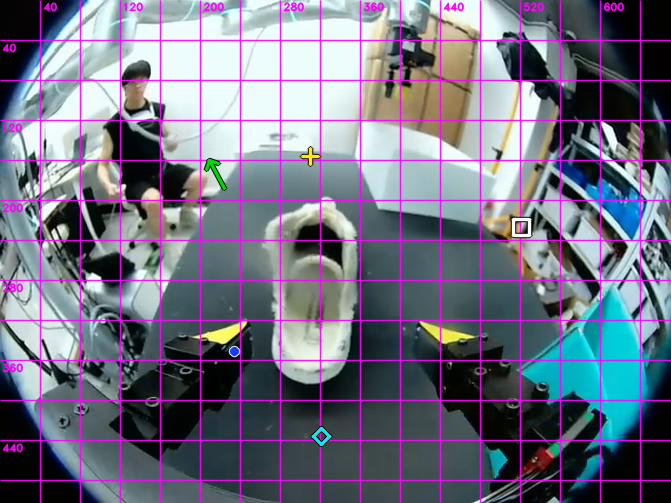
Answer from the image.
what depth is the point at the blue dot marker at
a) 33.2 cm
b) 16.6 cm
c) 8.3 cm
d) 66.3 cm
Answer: c)
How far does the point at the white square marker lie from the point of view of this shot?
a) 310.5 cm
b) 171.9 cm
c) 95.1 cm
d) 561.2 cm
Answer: b)
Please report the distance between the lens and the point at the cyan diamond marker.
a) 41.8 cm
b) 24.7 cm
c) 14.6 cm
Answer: c)
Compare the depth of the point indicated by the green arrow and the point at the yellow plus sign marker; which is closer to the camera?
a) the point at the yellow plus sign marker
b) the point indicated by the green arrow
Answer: a)
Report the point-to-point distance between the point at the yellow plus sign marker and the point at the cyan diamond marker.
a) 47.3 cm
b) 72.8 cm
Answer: b)
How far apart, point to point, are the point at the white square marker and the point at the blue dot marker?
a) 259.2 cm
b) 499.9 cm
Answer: a)
